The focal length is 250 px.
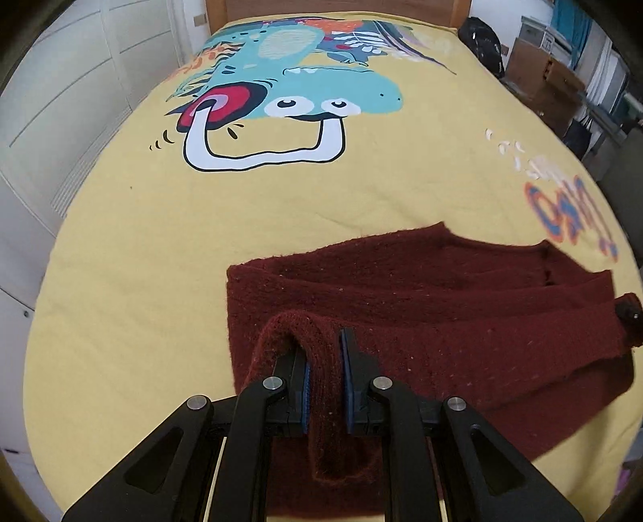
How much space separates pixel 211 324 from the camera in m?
0.20

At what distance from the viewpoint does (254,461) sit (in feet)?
0.15

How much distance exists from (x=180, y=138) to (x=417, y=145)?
0.38m

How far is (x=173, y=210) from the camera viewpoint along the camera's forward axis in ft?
0.83

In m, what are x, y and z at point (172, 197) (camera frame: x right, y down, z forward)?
(-0.191, -0.093, 0.264)

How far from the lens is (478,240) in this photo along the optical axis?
226 millimetres

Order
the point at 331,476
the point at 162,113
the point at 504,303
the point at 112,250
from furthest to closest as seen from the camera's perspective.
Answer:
the point at 162,113 → the point at 112,250 → the point at 504,303 → the point at 331,476

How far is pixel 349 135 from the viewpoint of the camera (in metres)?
0.31

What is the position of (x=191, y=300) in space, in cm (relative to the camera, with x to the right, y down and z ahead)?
(-12.1, 2.7, 20.5)

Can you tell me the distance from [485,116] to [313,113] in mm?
400

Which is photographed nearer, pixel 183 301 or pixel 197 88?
pixel 183 301

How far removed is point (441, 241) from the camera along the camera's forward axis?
212 millimetres

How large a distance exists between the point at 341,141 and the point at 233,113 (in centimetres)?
21.5

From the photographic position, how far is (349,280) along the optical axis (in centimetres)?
19.0

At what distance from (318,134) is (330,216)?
0.494ft

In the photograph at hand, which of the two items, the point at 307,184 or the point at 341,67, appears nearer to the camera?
the point at 307,184

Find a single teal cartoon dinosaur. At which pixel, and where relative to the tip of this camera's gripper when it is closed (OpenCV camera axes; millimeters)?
(304, 87), offset (-36, -399, 264)

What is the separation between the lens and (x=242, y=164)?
28.2 centimetres
